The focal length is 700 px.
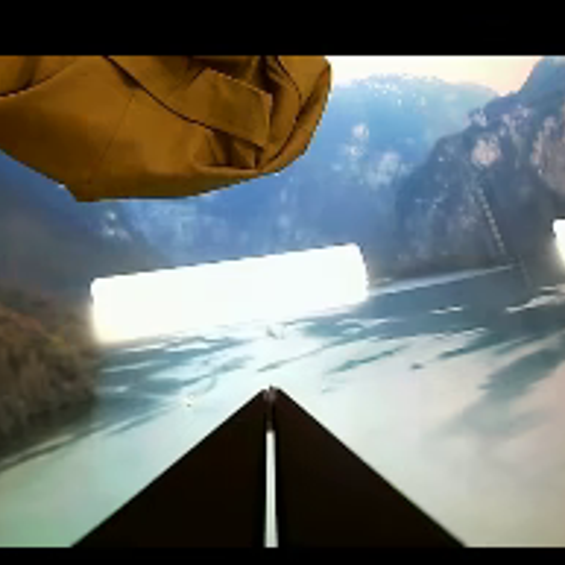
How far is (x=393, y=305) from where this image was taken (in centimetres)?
59.5

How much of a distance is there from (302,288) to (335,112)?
176mm

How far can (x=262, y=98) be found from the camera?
0.580 meters

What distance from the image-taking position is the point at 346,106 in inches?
25.79

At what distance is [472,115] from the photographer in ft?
2.282

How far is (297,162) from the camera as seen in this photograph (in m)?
0.621

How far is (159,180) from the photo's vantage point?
54.9 centimetres

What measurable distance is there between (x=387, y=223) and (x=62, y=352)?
0.974 ft

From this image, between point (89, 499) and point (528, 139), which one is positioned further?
point (528, 139)

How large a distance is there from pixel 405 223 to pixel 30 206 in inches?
12.49

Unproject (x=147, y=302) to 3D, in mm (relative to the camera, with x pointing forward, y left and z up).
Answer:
(542, 104, -16)

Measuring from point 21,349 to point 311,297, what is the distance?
0.230 m

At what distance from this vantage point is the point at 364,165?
0.641 m

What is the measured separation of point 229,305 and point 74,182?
155 mm

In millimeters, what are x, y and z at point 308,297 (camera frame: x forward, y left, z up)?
(579, -22, -12)

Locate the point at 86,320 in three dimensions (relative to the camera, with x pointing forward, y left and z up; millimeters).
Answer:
(526, 148, -29)

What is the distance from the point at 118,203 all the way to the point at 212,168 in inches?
3.19

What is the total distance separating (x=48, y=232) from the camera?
54.3cm

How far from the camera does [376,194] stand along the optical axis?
0.633m
